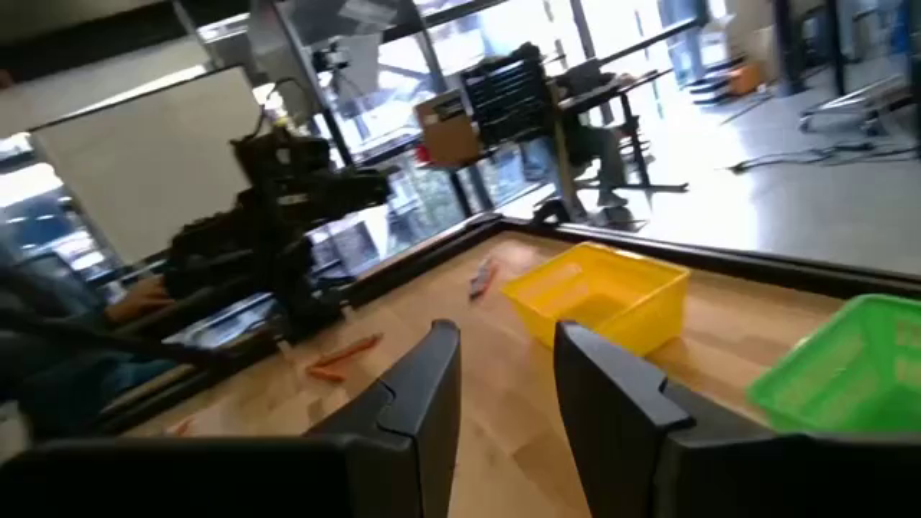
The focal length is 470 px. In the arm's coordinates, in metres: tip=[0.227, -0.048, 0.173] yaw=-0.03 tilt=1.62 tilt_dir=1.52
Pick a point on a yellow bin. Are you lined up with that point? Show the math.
Yellow bin: at (602, 287)
Spot straight below the gripper: below the picture
Gap right in the picture ≈ 0.074 m
Gap up in the picture ≈ 0.364 m
Picture right, in the arm's axes = (cos(yaw), sin(yaw)) = (cos(-0.03), sin(-0.03)) = (1.000, -0.030)
Picture up, in the arm's axes = (-sin(yaw), cos(yaw)) = (0.030, 1.000)
Move = gap right × picture right + gap up × picture up = 0.074 × (1.000, -0.030) + 0.364 × (0.030, 1.000) = (0.085, 0.362) m
New position = tip + move = (0.227, -0.048) + (0.085, 0.362) = (0.312, 0.314) m
Distance to move = √(0.085² + 0.362²) = 0.372 m
Lined up (within 0.02 m)? 0.372 ≥ 0.02, so no
